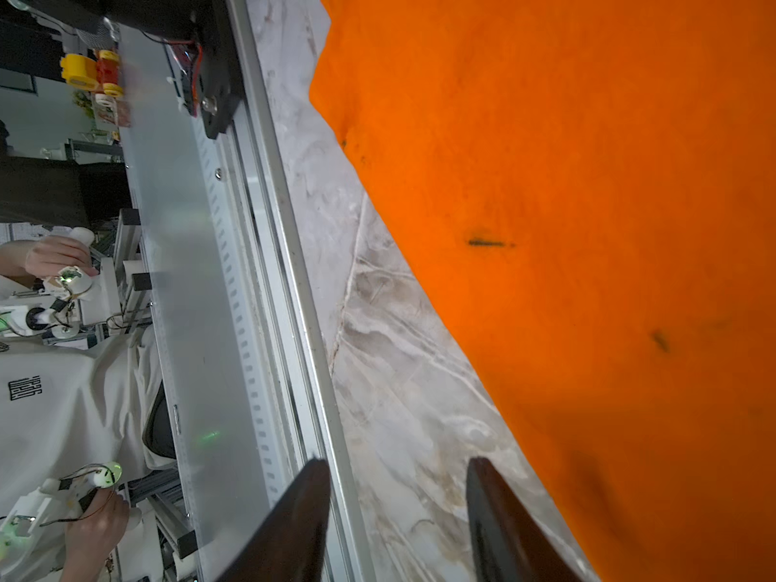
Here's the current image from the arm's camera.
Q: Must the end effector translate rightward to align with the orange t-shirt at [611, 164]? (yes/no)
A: yes
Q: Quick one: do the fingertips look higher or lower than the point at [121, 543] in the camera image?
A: higher
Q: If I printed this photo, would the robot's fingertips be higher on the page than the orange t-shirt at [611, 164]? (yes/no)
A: no
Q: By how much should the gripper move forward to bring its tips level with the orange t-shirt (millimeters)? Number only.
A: 14
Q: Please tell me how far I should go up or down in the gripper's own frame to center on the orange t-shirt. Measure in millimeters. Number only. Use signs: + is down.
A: -79
